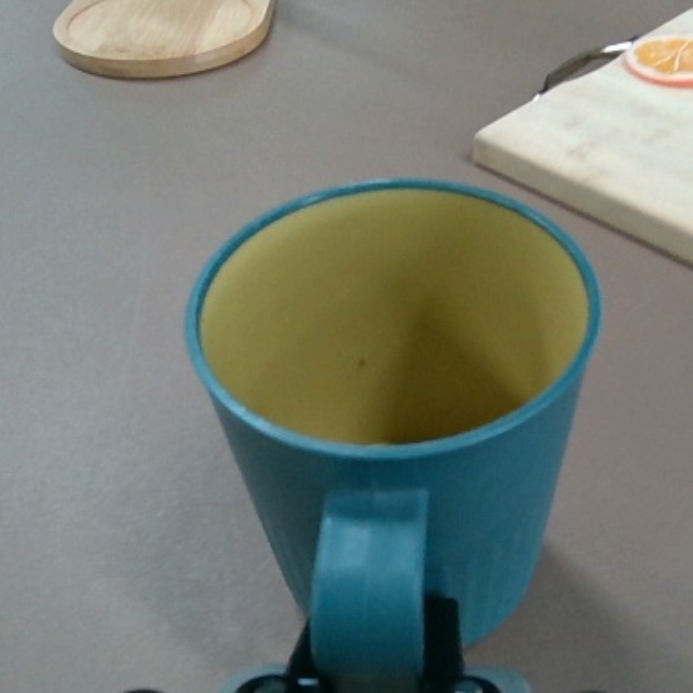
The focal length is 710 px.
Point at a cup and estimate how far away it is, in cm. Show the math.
Pixel: (392, 334)
Edges: (340, 187), (511, 609)
Size in pixels = √((511 − 340)² + (609 − 187)²) = 455 px
Physical size ≈ 10.8 cm
Distance from the camera = focal length × physical size ÷ size in pixels = 710 × 10.8 ÷ 455 = 16.9 cm
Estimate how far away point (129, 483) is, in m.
0.23
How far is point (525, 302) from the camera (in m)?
0.16
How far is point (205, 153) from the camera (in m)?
0.37
